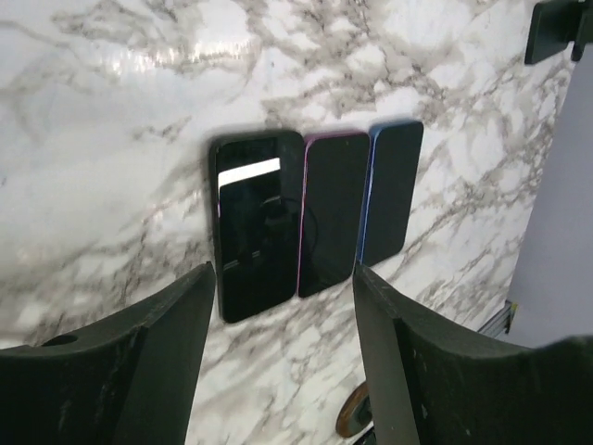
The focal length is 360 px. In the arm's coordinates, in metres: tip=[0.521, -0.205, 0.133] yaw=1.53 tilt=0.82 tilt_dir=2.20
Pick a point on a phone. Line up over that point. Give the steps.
Phone: at (256, 167)
Going straight down, the gripper lands at: (175, 204)
Error right in the picture ≈ 0.054 m
Error up in the picture ≈ 0.016 m
Picture right, in the arm's axes = (cos(yaw), sin(yaw)) = (cos(1.53), sin(1.53)) = (0.041, 0.999)
Picture up, in the arm's axes = (-sin(yaw), cos(yaw)) = (-0.999, 0.041)
Move = error right · picture right + error up · picture up = 0.054 · (0.041, 0.999) + 0.016 · (-0.999, 0.041) = (-0.014, 0.055) m
New position = tip + move = (0.521, -0.205) + (-0.014, 0.055) = (0.507, -0.150) m
Length of the move = √((-0.014)² + 0.055²) = 0.057 m
Already lined up (within 0.02 m)? 0.057 ≥ 0.02, so no
